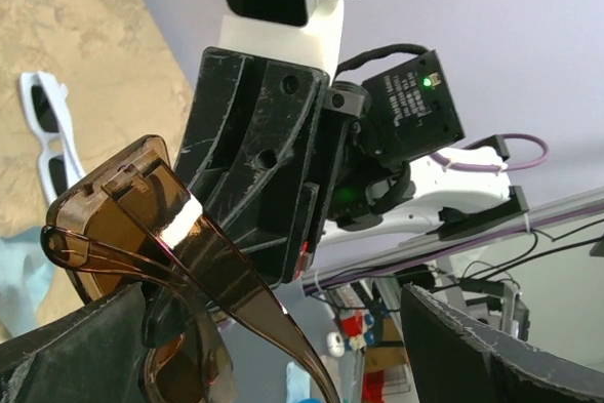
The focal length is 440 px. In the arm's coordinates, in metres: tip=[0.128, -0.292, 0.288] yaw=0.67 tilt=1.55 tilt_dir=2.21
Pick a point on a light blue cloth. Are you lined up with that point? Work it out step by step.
Light blue cloth: at (4, 263)
Where the gripper would land if it went straight down: (194, 316)
Error right in the image ≈ 0.017 m, after correcting for the viewing angle (in raw pixels, the point is left of the landing spot)
Error up in the image ≈ 0.103 m
Image right, in the arm's axes = (cos(yaw), sin(yaw)) = (cos(0.67), sin(0.67)) = (0.784, 0.621)
Image up, in the arm's axes = (-sin(yaw), cos(yaw)) = (-0.621, 0.784)
Move = error right · image right + error up · image up = 0.017 · (0.784, 0.621) + 0.103 · (-0.621, 0.784) = (-0.051, 0.091) m
Goal = tip + move = (0.128, -0.292) + (-0.051, 0.091) = (0.077, -0.201) m
Length of the move = √((-0.051)² + 0.091²) = 0.104 m
Lined up (within 0.02 m)? 0.104 ≥ 0.02, so no
